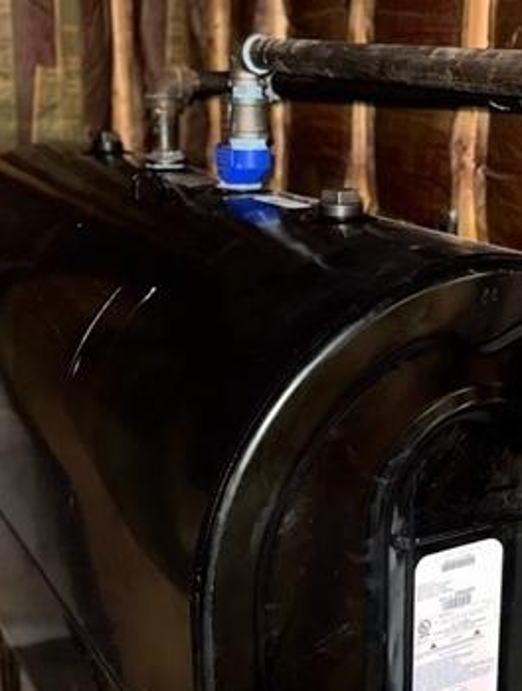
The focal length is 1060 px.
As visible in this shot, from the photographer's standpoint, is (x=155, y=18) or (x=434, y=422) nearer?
(x=434, y=422)

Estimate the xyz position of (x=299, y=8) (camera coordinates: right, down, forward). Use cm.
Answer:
(10, -85, 273)

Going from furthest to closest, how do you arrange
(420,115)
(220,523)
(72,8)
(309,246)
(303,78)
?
(72,8)
(420,115)
(303,78)
(309,246)
(220,523)

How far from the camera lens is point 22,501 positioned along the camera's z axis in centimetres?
189

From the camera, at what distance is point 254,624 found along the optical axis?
1.21 m

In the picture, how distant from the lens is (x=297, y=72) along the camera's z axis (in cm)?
190

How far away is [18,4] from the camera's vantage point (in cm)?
298

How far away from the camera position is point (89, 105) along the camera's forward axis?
10.1ft

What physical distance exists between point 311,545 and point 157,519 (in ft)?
0.63

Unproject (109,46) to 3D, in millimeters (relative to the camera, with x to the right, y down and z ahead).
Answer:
(-417, -836, 3093)

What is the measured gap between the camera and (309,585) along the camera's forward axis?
1240mm

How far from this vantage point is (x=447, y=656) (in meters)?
1.38

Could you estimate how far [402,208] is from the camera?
2.41 m

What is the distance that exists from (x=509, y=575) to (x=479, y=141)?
1.04m

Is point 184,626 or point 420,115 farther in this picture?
point 420,115

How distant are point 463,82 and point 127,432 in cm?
69

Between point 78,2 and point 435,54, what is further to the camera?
point 78,2

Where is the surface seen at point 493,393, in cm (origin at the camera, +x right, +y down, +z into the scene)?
(29, 6, 131)

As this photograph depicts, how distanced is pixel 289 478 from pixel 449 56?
2.36 ft

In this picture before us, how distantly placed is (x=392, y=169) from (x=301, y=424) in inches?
52.8

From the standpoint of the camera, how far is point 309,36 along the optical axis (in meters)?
2.72

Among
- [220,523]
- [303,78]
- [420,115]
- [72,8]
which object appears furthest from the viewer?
[72,8]

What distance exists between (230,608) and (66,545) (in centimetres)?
54
